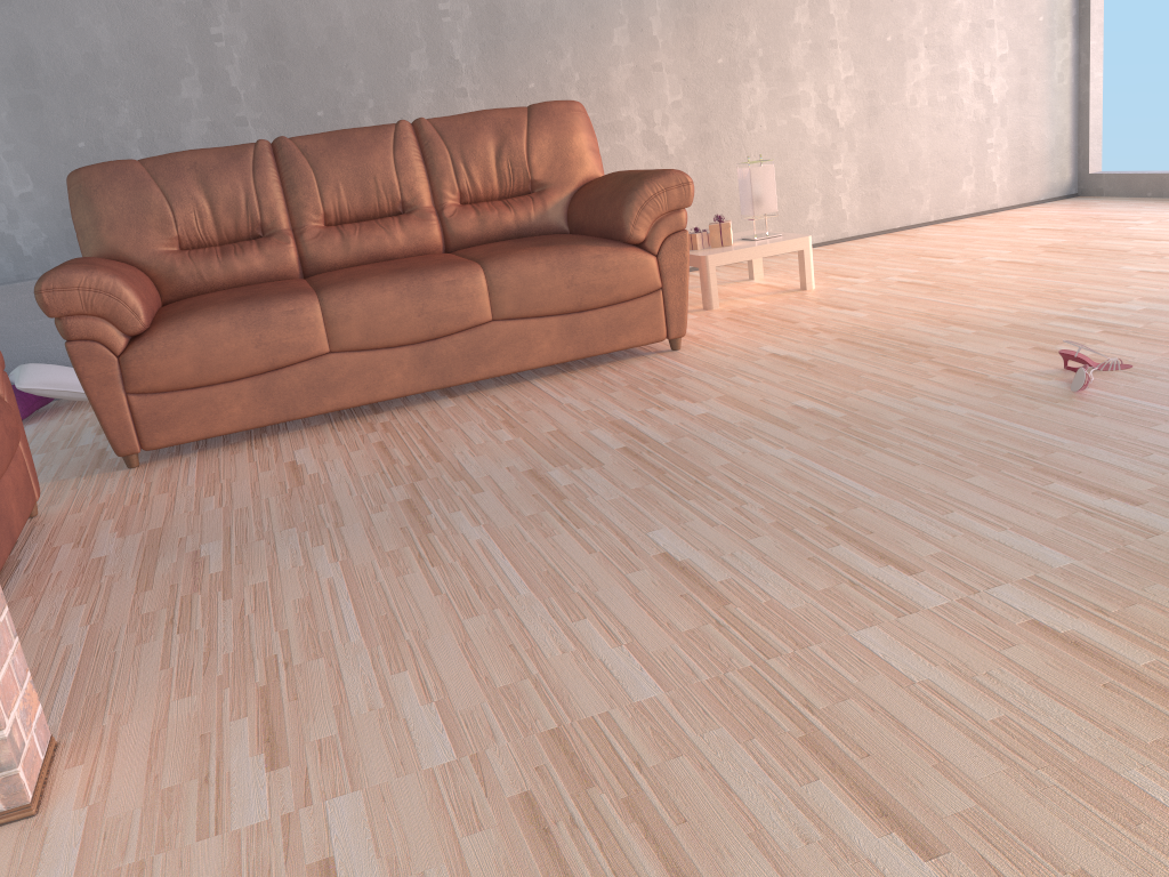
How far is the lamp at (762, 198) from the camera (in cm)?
464.8
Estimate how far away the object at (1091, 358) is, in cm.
284.0
